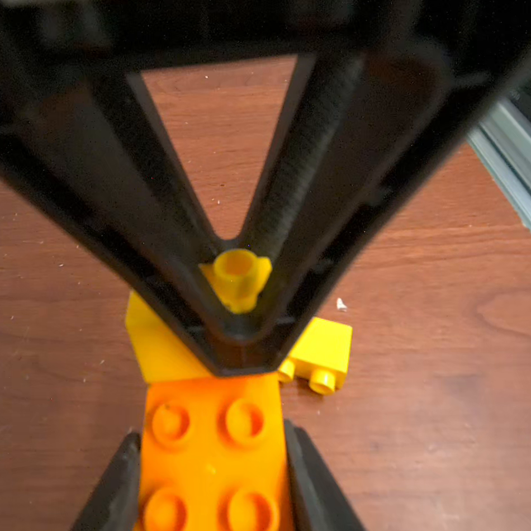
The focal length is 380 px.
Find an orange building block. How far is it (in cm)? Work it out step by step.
Pixel: (217, 511)
Edge pixels: (141, 466), (287, 466)
Size in pixels = 287 − 141 = 146 px
Actual size ≈ 3.2 cm
Distance from the camera = focal length × actual size / size in pixels = 380 × 3.2 / 146 = 8.3 cm
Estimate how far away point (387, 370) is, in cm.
15.3
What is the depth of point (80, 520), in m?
0.07
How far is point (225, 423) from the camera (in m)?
0.09
